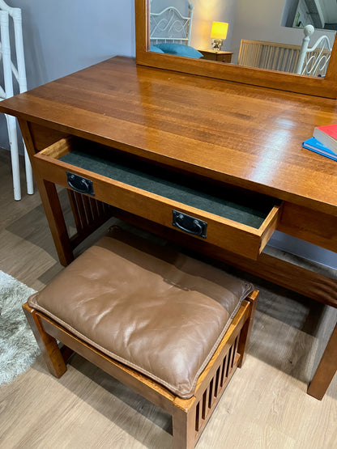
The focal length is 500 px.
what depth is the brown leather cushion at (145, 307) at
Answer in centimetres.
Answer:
Maybe 123 cm.
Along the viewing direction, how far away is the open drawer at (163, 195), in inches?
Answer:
Around 51 in.
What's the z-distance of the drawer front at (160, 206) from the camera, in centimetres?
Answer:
Its depth is about 123 cm.
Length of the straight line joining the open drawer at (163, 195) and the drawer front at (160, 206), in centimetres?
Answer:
About 8 cm, straight-line.
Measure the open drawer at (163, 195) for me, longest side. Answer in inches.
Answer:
26 in, roughly.
